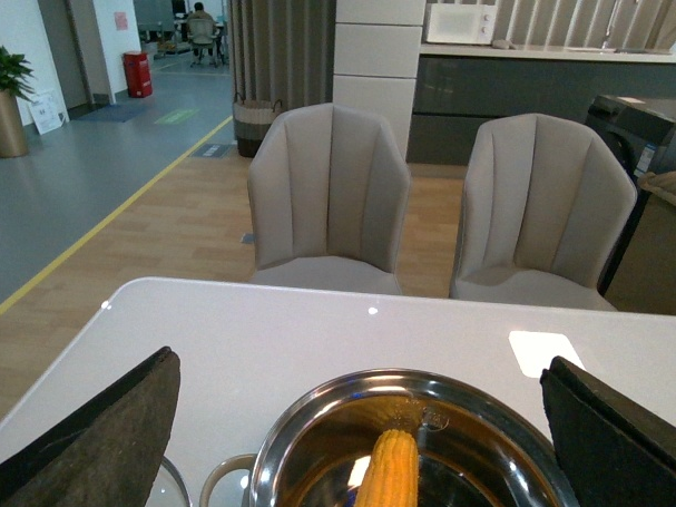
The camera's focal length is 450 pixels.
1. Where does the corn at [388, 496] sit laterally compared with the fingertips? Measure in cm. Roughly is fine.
Right by 4 cm
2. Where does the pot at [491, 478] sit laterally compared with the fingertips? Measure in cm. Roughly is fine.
Right by 14 cm
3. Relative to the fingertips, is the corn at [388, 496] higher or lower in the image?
Lower
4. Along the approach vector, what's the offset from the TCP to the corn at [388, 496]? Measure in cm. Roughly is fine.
12 cm
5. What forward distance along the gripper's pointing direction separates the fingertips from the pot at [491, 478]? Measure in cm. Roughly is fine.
17 cm
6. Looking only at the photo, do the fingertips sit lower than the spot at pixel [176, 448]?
No
